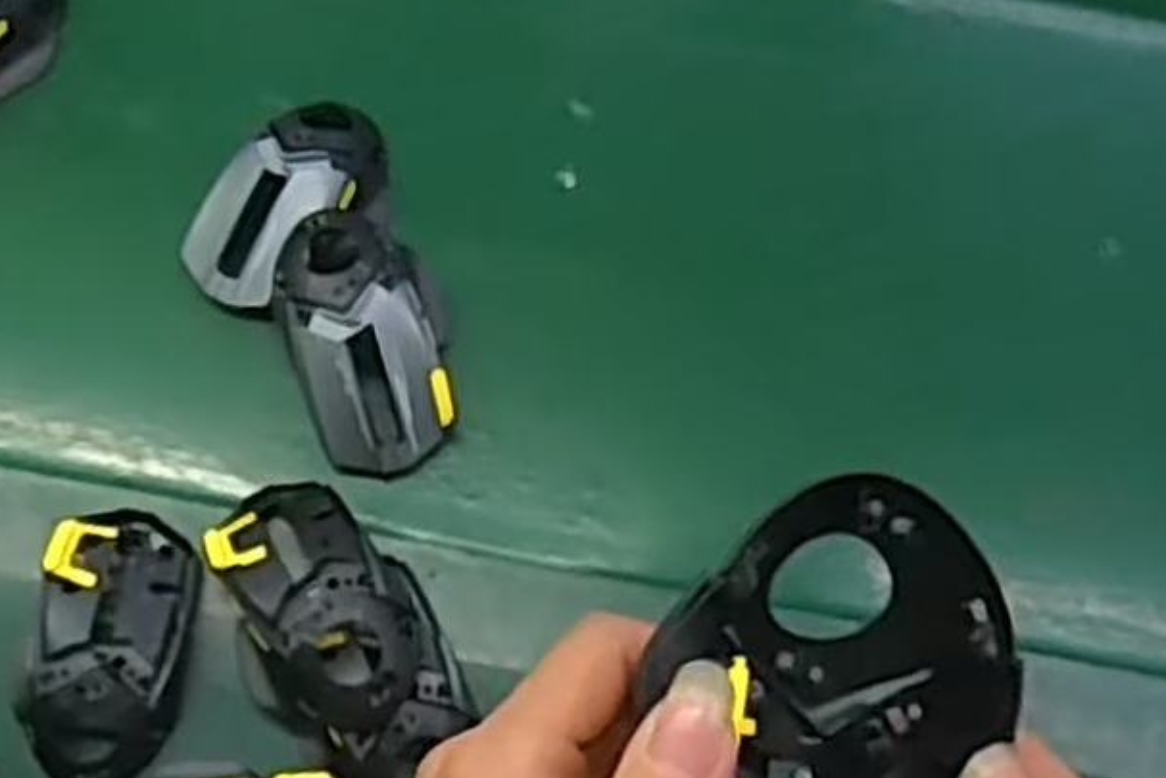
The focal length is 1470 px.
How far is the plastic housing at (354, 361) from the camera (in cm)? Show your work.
Opposite edges: (317, 213), (409, 474)
True size ~ 12.7 cm
Size in the image = sqrt((409 - 317)**2 + (474 - 213)**2) = 277 px
Depth = focal length * true size / size in the image = 1470 * 12.7 / 277 = 67.4 cm
